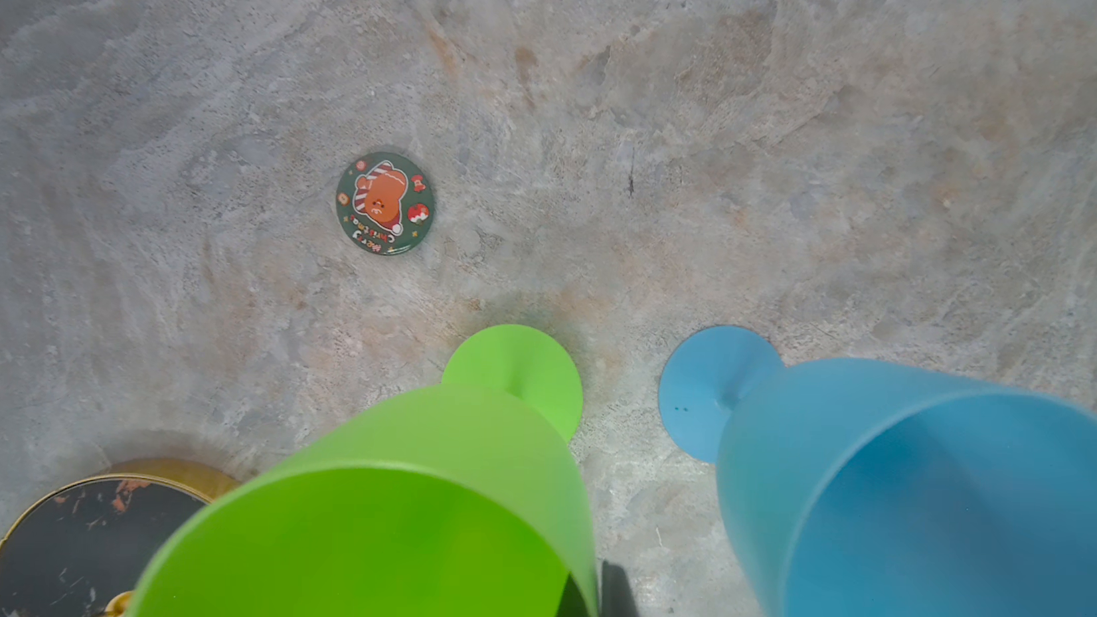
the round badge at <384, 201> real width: 4.9 cm
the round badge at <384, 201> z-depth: 23.3 cm
